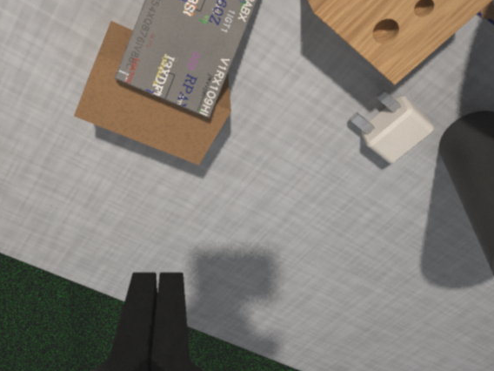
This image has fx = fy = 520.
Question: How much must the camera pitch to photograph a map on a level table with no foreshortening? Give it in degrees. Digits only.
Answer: 39

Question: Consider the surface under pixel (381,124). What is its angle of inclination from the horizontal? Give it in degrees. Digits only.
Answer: 90

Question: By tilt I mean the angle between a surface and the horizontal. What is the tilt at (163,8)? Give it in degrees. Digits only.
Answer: 30

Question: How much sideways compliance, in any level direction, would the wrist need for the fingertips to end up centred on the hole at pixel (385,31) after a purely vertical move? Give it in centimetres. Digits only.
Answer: 10.6

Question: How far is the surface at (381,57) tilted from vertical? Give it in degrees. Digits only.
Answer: 90

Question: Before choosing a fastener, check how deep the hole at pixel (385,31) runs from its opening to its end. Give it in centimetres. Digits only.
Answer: 1.2

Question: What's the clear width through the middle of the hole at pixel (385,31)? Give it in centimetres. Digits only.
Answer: 1.4

